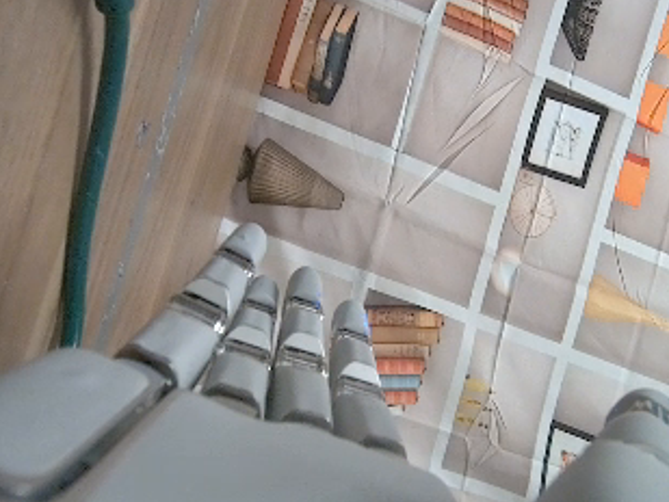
The camera is separated from pixel (386, 146) by 63.6 cm.
The camera is separated from pixel (592, 245) by 64.8 cm.
The camera is separated from pixel (408, 189) by 63.3 cm.
The camera is separated from pixel (237, 159) by 59.9 cm.
The camera is separated from pixel (319, 65) by 63.9 cm.
The camera is separated from pixel (221, 40) by 41.6 cm.
Going straight from pixel (237, 159) to pixel (221, 40) covers 19.3 cm.
The real-world distance between pixel (436, 252) and pixel (319, 65) is approximately 26.4 cm.
